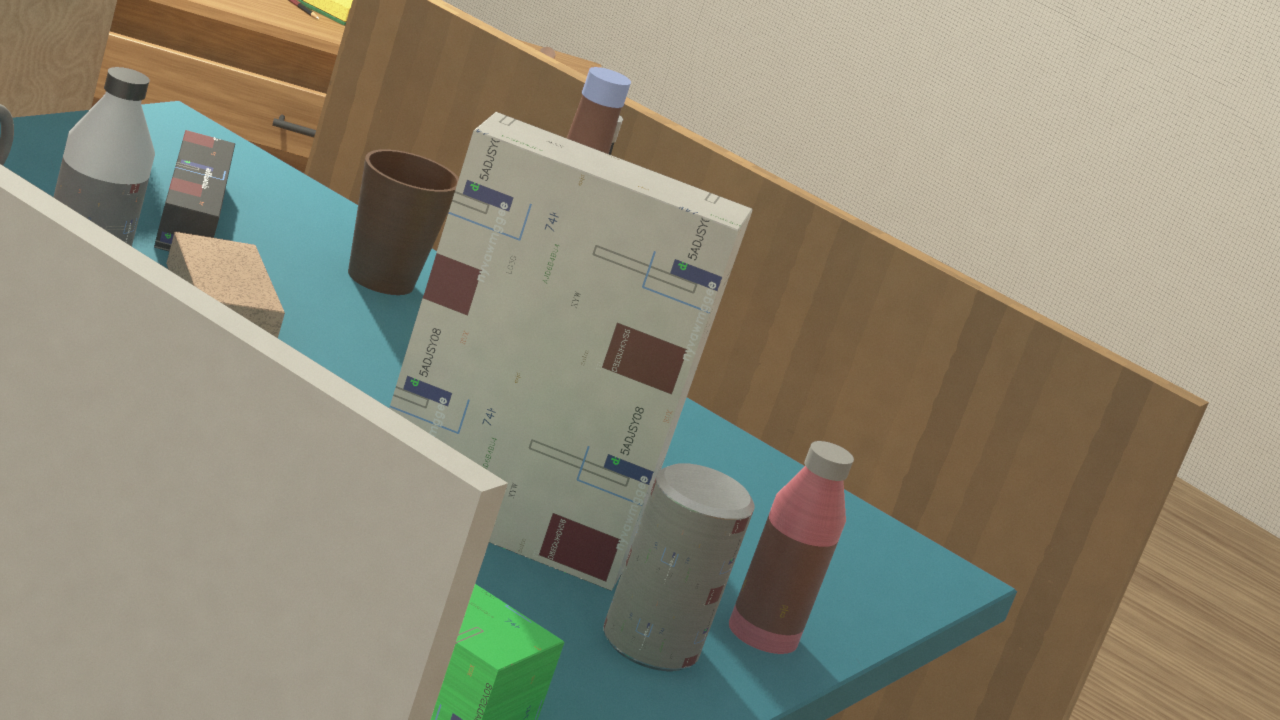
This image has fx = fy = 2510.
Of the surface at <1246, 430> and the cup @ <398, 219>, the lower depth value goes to the cup @ <398, 219>.
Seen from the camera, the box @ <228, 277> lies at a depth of 1.91 metres.
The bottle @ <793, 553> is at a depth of 1.66 metres.
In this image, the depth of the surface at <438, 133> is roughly 2.43 metres.
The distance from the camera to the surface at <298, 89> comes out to 3.52 metres.
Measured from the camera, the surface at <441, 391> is 1.68 metres away.
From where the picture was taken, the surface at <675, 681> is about 1.62 metres away.
